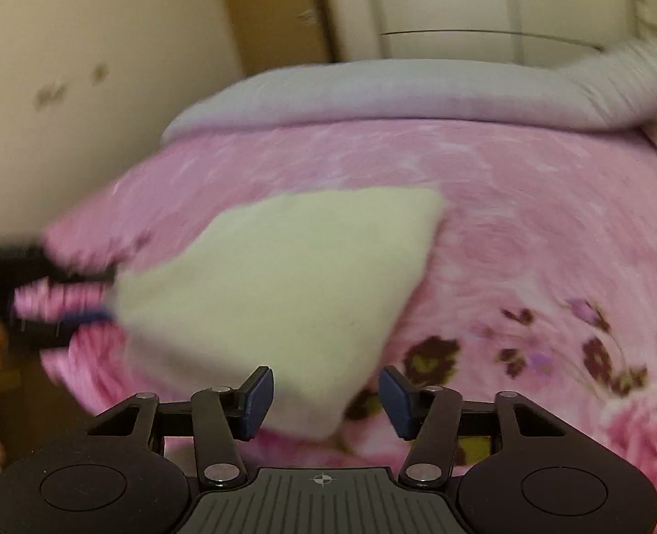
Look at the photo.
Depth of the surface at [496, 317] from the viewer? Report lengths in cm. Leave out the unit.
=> 25.8
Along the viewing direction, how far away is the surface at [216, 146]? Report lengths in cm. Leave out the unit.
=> 92.5
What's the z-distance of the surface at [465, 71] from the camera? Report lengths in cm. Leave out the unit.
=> 74.9
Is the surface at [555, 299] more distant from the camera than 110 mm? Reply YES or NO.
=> YES
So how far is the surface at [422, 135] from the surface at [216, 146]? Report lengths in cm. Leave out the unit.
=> 59.6
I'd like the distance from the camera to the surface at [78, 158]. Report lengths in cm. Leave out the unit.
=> 129.6
